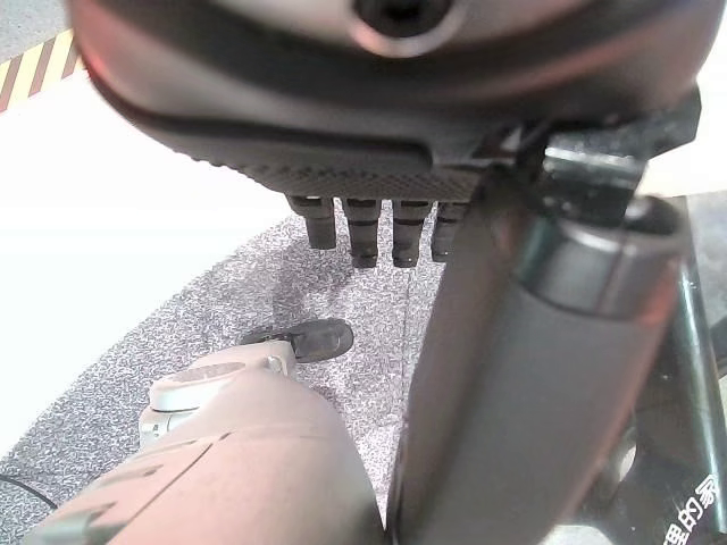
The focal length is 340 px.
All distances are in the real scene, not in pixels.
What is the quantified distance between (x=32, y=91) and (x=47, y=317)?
37.8cm

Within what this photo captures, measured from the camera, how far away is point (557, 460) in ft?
0.207

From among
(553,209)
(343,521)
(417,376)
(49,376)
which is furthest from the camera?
(49,376)

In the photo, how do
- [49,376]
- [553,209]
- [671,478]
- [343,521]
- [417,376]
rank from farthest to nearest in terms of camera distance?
[49,376] > [671,478] > [343,521] > [417,376] > [553,209]

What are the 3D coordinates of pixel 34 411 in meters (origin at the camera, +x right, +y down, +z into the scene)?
(-0.528, 0.192, 0.519)

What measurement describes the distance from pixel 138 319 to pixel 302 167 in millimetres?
618

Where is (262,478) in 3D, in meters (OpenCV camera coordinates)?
(-0.046, 0.076, 0.137)

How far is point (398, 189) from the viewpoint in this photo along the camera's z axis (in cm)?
8.4

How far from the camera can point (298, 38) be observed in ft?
0.154

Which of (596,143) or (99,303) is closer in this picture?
(596,143)

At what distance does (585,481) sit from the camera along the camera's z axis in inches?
2.58

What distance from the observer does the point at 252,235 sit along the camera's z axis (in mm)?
601

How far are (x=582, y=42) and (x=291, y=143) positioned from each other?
0.151 feet

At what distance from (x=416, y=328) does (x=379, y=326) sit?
0.070m

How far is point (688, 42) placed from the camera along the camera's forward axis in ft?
0.156

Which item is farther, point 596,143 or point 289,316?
point 289,316

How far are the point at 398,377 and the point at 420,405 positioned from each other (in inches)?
22.49

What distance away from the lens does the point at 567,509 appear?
0.223 ft

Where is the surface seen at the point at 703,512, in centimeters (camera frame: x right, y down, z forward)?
(29.7, 20.8, 30.7)

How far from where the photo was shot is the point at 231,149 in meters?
0.064

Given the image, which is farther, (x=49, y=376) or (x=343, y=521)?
(x=49, y=376)

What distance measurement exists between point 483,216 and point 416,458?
0.055 metres

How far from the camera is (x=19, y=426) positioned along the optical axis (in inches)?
20.20
